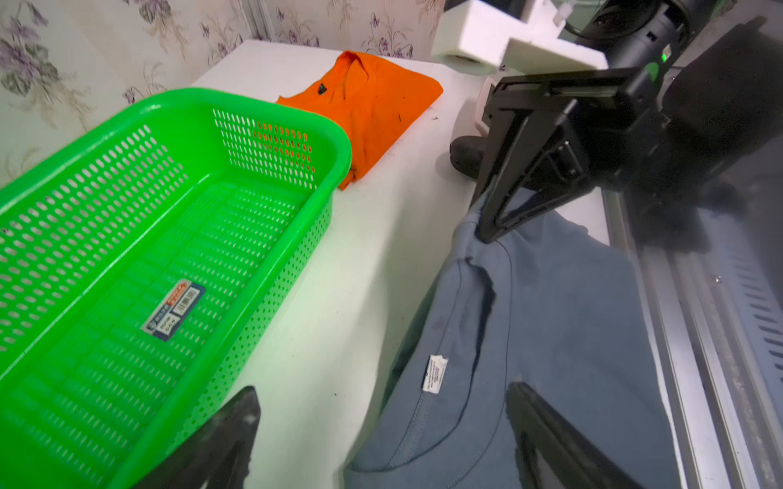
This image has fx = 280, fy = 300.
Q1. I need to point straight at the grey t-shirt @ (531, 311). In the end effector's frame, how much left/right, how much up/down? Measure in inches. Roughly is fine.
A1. 5 inches to the right and 3 inches down

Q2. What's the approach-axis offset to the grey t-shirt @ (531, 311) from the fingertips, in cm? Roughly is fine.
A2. 14 centimeters

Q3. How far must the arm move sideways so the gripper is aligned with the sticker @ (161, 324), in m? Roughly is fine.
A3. 0.22 meters to the left

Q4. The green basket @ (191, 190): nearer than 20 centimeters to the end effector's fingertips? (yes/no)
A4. no

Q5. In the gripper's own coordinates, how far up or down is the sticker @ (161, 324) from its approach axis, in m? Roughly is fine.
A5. 0.10 meters down

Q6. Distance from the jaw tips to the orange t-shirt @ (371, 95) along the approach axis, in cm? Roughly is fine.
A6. 44 centimeters

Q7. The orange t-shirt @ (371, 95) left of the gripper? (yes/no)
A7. yes

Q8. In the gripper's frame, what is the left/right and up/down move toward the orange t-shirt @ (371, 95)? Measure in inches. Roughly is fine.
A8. 1 inch to the left, then 3 inches up

